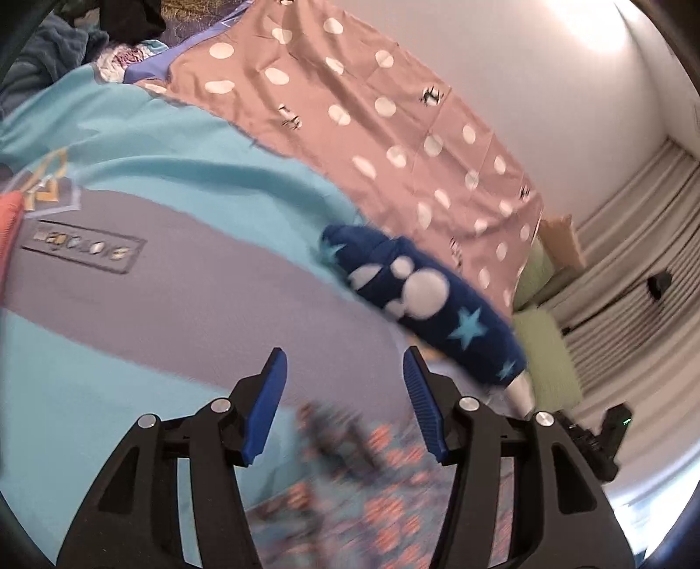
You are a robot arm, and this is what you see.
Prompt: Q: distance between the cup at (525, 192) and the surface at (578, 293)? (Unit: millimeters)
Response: Can't see any cup

